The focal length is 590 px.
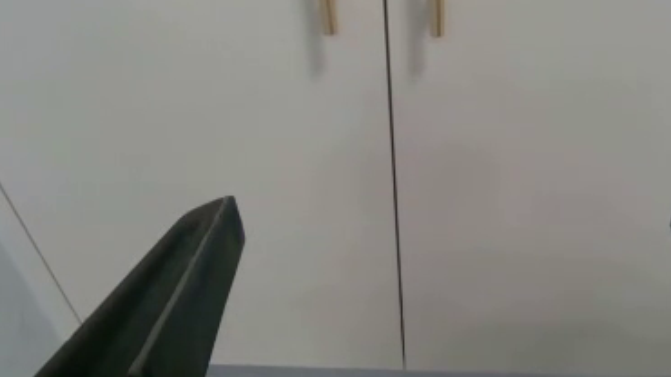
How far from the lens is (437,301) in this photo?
2.049 ft

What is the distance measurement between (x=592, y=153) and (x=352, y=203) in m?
0.22

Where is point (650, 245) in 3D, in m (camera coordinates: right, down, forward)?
(0.310, 0.055, 0.549)

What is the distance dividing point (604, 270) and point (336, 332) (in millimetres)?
299

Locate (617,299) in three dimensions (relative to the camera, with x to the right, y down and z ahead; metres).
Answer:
(0.301, 0.118, 0.595)

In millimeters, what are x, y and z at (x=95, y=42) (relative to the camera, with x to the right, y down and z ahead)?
(-180, -110, 491)

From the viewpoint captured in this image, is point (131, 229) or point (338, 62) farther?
point (131, 229)

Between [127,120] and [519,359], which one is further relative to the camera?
[519,359]

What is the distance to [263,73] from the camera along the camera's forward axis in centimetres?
48.9

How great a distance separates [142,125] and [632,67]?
0.40 meters

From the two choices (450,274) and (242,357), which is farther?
(242,357)

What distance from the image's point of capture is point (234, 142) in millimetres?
531

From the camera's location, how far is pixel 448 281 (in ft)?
1.98

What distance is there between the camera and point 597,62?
0.45 meters

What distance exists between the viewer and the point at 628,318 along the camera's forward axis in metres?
0.61

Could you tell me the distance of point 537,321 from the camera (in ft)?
2.05

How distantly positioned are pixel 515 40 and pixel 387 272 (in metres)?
0.27

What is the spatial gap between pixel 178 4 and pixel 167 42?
0.03 meters

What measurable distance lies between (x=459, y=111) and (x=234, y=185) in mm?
215

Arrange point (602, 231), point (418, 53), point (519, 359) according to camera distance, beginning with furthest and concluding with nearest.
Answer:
point (519, 359) > point (602, 231) > point (418, 53)

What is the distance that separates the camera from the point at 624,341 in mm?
632

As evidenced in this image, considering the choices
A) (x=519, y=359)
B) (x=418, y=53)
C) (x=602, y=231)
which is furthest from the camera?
(x=519, y=359)

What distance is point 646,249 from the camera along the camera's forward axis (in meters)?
0.55
